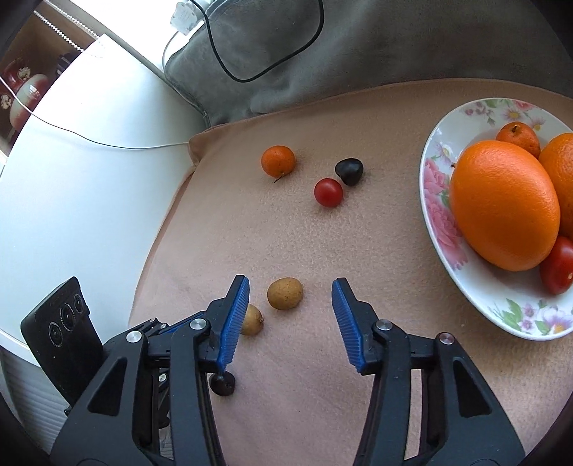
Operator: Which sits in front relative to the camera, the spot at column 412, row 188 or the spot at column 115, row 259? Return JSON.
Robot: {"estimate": "spot at column 412, row 188"}
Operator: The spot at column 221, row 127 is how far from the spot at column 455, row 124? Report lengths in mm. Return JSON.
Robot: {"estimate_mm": 372}
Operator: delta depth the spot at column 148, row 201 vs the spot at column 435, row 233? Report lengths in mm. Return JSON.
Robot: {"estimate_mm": 263}
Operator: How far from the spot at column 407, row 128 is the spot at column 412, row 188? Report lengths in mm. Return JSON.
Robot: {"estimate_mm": 71}
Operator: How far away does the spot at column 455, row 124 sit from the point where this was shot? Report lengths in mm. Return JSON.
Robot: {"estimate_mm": 117}
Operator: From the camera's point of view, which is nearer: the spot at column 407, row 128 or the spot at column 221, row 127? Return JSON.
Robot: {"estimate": "spot at column 407, row 128"}
